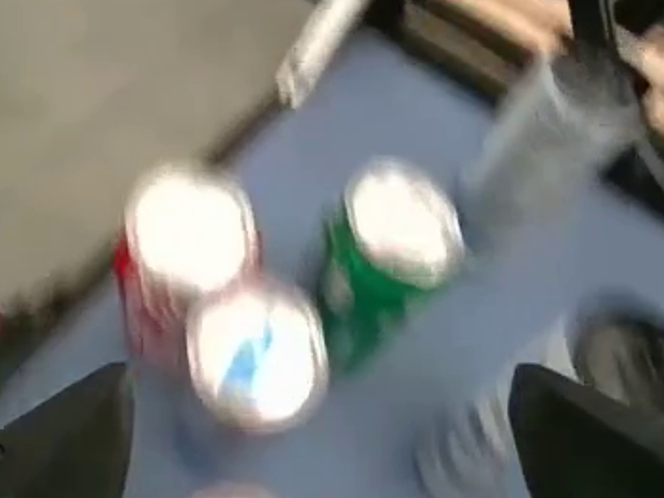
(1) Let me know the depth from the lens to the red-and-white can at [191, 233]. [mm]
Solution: 250 mm.
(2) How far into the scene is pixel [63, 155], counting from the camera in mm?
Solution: It's about 1352 mm away.
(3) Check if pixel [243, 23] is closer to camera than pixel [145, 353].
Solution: no
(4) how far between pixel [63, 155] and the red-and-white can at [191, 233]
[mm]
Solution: Roughly 1247 mm.
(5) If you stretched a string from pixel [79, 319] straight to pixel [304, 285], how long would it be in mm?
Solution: It comes to 138 mm.
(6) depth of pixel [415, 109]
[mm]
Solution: Pixel [415, 109] sits about 505 mm away.
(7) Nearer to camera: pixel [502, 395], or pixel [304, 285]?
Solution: Pixel [502, 395], it seems.
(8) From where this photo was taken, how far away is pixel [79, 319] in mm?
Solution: That's 338 mm.
